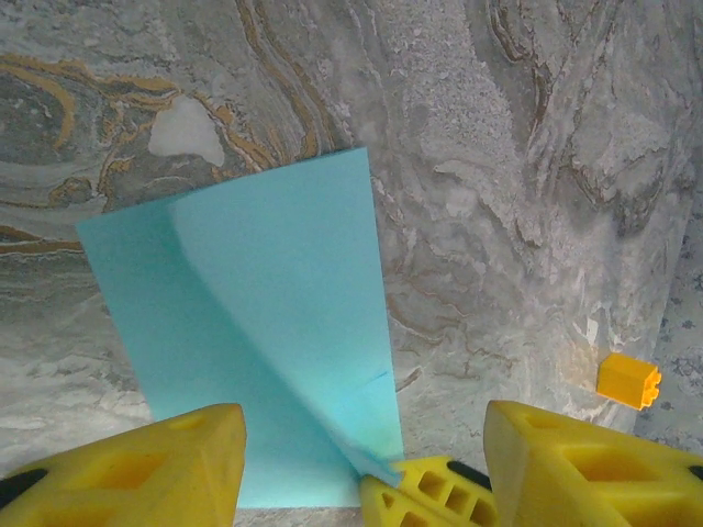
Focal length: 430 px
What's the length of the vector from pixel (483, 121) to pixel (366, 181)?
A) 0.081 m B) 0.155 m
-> A) 0.081 m
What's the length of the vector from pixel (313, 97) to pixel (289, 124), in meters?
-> 0.014 m
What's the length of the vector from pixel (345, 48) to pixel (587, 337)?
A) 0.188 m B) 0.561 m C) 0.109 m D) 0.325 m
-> D) 0.325 m
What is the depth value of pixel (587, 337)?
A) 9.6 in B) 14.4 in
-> B) 14.4 in
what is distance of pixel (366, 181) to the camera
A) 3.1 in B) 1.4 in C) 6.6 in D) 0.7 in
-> C) 6.6 in
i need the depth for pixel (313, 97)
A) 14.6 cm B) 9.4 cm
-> A) 14.6 cm
